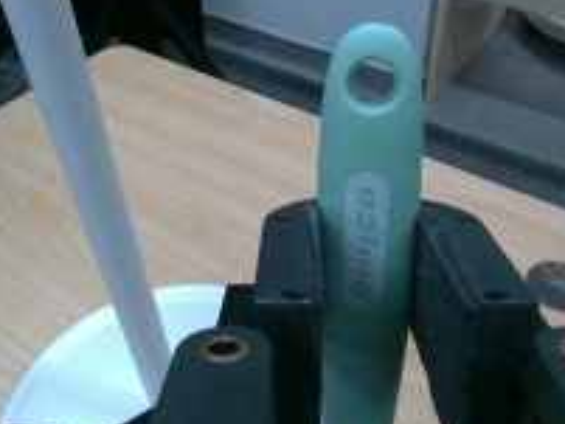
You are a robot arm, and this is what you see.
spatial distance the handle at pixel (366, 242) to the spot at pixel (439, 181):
18.0 inches
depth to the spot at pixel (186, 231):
19.7 inches
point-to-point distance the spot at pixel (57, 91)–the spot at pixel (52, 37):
0.7 inches
